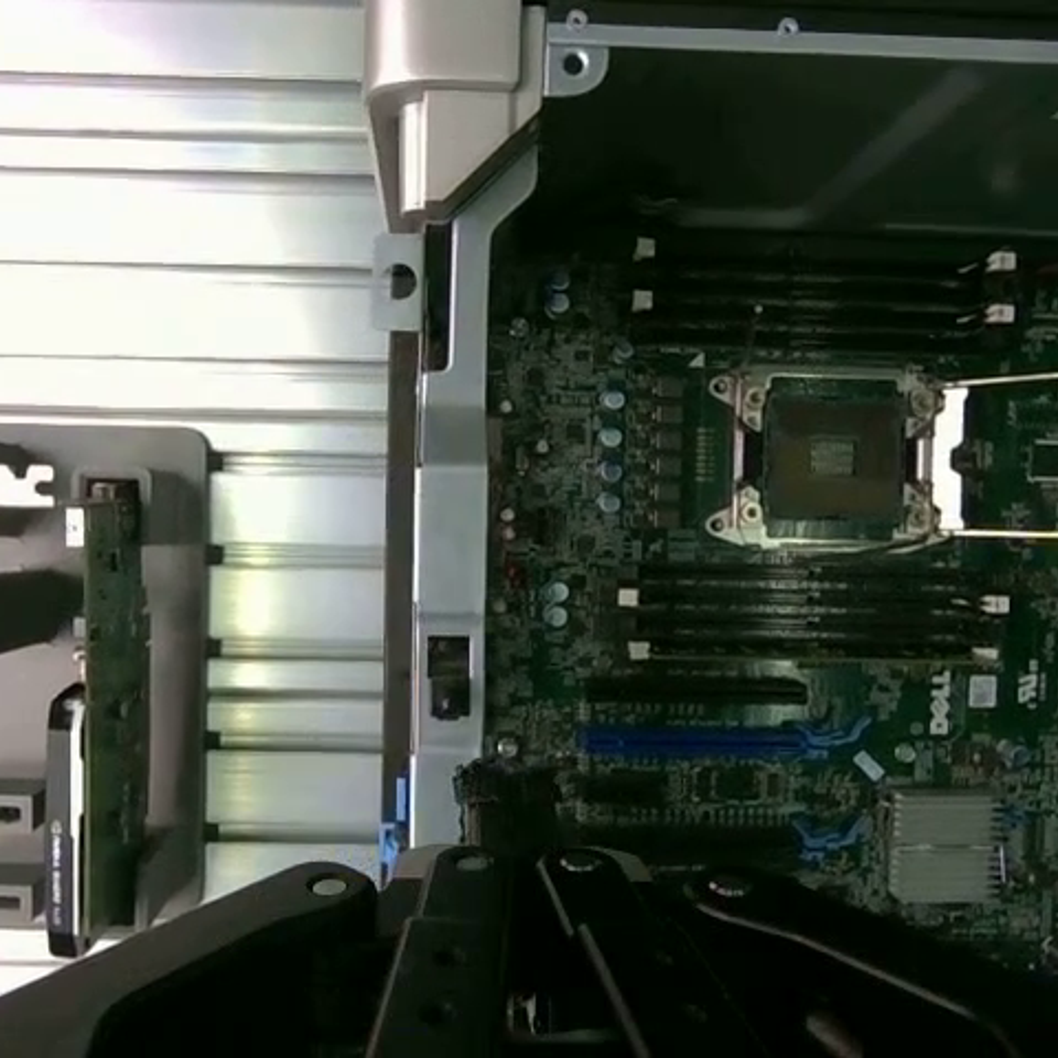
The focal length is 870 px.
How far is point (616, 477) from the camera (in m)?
0.34
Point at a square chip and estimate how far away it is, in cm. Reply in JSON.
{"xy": [832, 461], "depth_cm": 35.2}
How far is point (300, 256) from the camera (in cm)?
36.7
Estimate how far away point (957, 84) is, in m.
0.23
